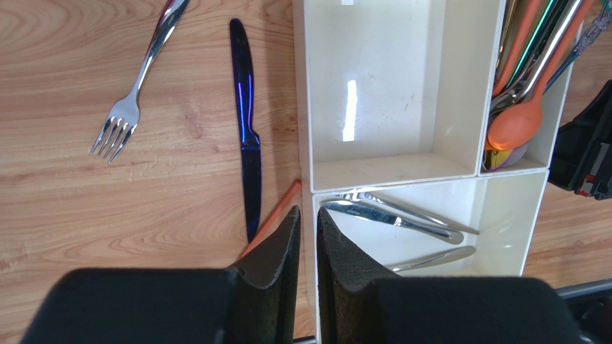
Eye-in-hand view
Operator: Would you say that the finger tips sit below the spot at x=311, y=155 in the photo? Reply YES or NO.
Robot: YES
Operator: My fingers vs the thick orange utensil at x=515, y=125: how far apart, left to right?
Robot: right: 17.2 cm
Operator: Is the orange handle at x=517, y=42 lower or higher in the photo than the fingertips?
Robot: higher
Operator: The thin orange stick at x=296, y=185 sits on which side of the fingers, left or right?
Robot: left
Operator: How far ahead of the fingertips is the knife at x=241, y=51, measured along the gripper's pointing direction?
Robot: approximately 17.4 cm
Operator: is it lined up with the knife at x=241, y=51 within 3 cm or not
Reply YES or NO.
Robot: NO
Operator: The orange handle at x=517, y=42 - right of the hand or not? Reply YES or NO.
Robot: YES
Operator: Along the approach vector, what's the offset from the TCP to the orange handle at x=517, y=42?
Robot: approximately 15.4 cm
